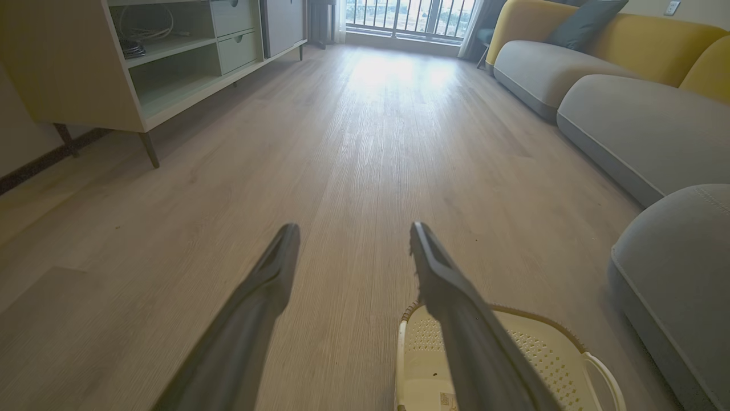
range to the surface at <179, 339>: 21.0 inches
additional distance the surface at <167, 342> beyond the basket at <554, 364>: 3.0 inches
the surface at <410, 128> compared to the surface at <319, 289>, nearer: the surface at <319, 289>
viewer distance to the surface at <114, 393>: 17.8 inches
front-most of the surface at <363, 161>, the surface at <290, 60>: the surface at <363, 161>
